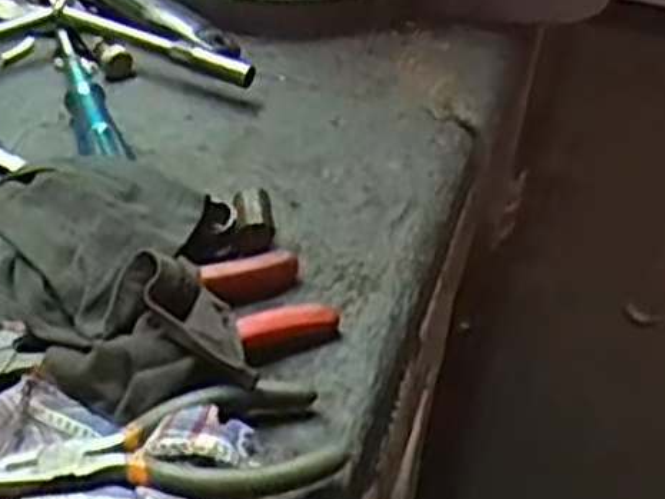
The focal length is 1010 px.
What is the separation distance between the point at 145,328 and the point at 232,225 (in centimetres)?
7.9

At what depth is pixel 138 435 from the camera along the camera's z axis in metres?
0.361

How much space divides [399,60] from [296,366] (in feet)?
0.864

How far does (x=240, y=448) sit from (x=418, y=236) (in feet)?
0.538

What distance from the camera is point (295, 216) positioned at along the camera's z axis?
19.29 inches

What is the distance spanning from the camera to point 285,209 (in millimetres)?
497

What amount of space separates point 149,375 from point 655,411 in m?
1.523

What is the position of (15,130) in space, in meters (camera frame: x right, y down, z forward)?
(-0.171, -0.064, 0.526)

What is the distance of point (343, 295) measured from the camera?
45.3 cm

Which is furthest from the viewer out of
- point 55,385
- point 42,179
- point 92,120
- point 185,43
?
point 185,43

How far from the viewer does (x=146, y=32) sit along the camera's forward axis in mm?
570

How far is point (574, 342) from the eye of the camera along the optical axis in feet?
5.781

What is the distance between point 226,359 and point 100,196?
0.090 m

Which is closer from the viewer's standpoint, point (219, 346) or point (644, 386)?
point (219, 346)

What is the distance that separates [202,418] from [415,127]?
25.6 centimetres

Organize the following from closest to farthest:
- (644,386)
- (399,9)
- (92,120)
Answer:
(92,120)
(399,9)
(644,386)

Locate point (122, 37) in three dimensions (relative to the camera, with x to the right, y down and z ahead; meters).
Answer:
(-0.122, -0.123, 0.573)

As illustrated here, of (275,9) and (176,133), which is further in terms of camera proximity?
(275,9)

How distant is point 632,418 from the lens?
172.9 cm

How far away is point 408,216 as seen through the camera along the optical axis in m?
0.498

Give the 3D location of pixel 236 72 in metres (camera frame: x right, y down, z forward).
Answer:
(-0.053, -0.099, 0.555)

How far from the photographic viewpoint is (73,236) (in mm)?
407
